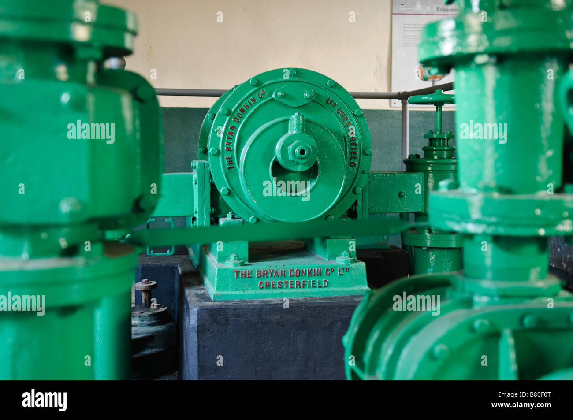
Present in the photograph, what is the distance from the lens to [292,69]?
236 centimetres

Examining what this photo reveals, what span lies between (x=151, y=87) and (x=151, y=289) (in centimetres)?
219

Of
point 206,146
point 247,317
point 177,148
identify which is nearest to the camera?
point 247,317

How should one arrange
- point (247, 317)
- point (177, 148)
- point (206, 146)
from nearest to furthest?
point (247, 317)
point (206, 146)
point (177, 148)

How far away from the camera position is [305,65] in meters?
4.70

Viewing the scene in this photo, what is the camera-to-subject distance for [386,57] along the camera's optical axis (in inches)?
191

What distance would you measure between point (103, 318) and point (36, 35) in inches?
66.0

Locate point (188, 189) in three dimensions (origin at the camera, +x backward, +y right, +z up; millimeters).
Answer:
(-2570, -425, 88)

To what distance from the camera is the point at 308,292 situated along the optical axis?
2.37 meters

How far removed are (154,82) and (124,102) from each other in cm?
387

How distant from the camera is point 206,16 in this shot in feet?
14.7

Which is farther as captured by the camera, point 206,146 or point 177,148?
point 177,148

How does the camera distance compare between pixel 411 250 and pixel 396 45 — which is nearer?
pixel 411 250

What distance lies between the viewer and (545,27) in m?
0.82

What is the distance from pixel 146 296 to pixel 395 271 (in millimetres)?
1397

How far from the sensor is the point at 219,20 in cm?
450

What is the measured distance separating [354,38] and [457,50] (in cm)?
410

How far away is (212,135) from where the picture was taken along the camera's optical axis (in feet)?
7.67

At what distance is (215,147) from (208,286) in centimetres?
57

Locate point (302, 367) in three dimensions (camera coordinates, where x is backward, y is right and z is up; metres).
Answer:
(-2.28, 0.06, -0.60)

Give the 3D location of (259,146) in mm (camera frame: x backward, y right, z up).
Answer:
(-2275, -104, 242)

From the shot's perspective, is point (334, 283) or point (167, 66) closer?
point (334, 283)

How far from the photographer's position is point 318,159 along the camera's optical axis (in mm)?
2293
